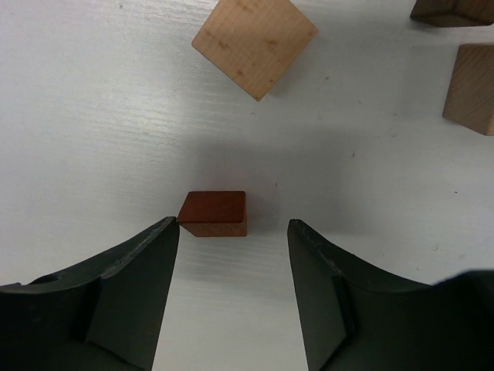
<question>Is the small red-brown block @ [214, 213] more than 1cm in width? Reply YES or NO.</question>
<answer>YES.</answer>
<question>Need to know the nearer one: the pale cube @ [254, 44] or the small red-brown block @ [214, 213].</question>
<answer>The pale cube, by the look of it.</answer>
